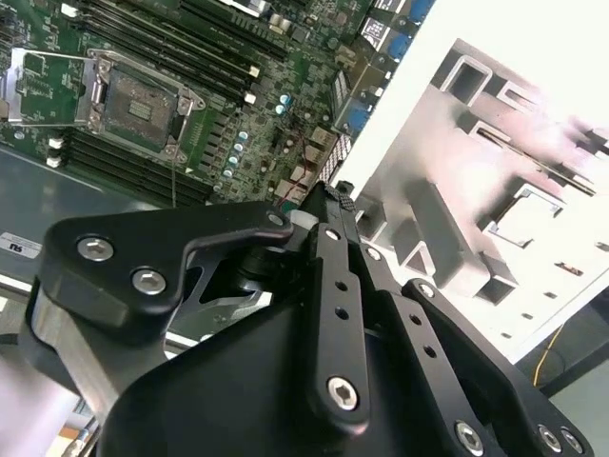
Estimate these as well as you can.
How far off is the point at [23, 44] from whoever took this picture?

Roughly 30.8 centimetres

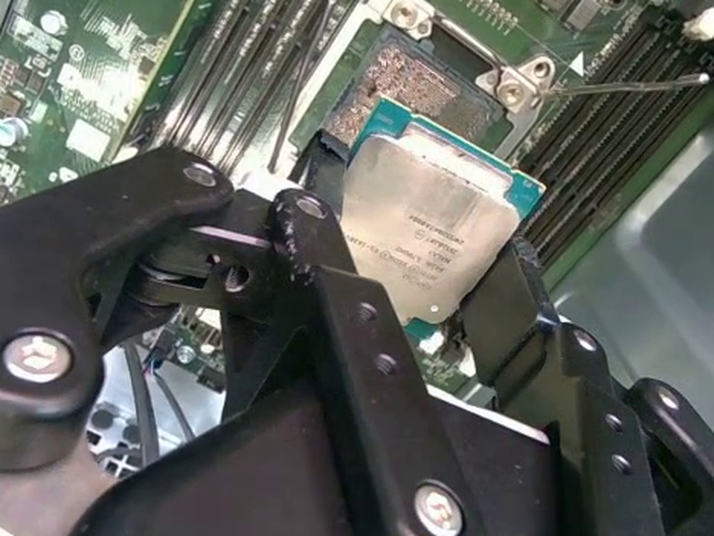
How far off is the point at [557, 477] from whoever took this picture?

Roughly 8.7 centimetres

